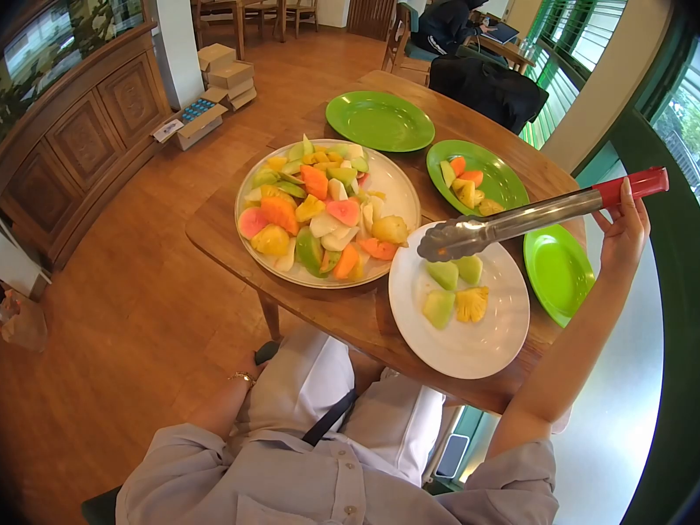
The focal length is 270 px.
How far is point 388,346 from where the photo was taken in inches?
12.18

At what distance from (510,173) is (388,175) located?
0.861 feet

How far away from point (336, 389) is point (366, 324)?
238 millimetres

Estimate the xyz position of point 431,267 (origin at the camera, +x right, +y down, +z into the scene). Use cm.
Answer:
(10.8, 0.6, 34.9)

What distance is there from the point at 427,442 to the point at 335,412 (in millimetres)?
207

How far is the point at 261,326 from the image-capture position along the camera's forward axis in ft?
3.354

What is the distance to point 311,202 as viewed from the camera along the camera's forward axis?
0.305 m

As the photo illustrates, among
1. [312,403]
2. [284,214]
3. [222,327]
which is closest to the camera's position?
[284,214]

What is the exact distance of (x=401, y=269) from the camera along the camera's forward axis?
32.3 centimetres

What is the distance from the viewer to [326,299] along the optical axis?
1.060 ft

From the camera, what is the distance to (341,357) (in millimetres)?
541

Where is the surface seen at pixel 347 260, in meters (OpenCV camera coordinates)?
(-0.003, -0.003, 0.297)

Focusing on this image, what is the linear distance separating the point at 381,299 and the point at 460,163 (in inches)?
12.04

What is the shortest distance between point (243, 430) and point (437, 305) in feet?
1.255

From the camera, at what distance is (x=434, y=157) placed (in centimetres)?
43.9

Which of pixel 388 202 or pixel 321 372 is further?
pixel 321 372

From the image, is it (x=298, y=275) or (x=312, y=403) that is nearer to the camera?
(x=298, y=275)

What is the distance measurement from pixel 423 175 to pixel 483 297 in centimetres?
23.8

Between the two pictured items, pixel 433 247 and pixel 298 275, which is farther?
pixel 298 275

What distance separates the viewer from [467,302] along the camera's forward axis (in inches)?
13.16

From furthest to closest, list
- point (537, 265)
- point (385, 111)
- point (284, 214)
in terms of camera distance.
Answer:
point (385, 111)
point (537, 265)
point (284, 214)

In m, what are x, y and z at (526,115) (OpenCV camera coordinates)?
(0.567, -0.470, 0.629)

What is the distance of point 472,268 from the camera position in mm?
340
